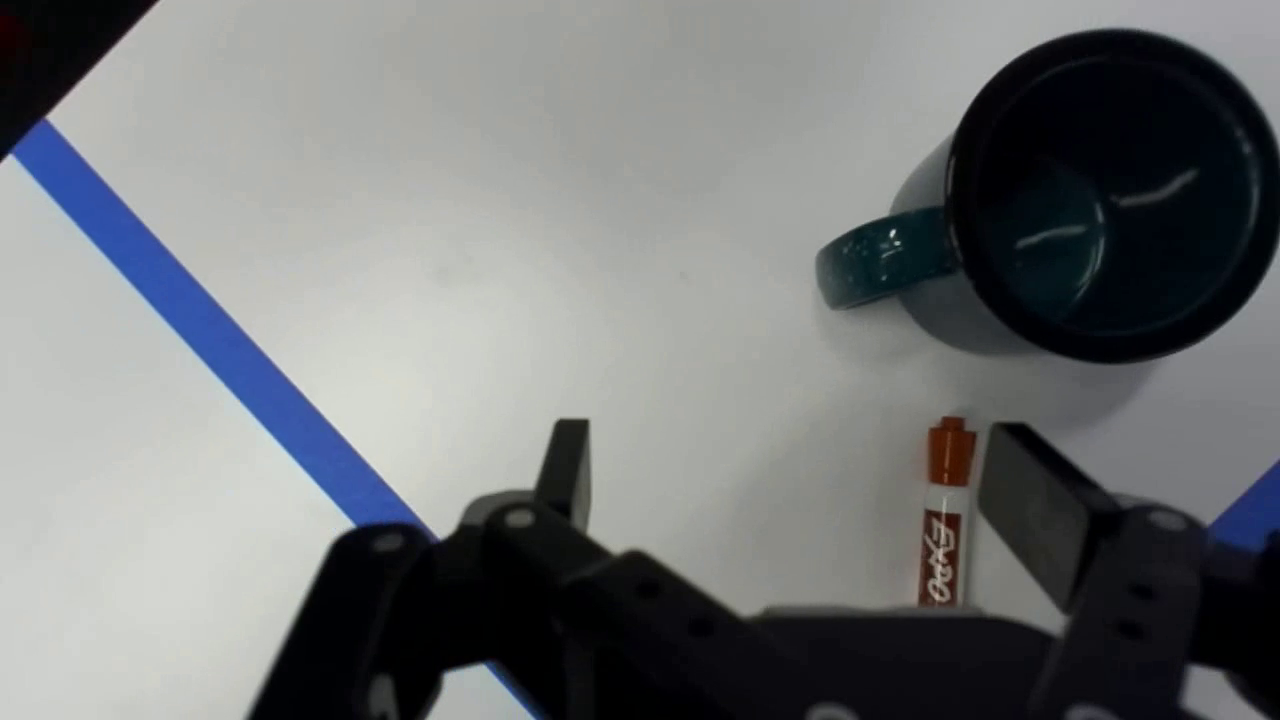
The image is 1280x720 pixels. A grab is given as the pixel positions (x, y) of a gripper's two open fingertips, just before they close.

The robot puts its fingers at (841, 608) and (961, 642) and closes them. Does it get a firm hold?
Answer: No

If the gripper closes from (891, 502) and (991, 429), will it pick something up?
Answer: No

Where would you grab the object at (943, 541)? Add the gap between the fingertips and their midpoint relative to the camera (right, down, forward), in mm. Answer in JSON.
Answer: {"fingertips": [[872, 535], [1012, 523]], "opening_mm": 59, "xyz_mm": [128, 71, 316]}

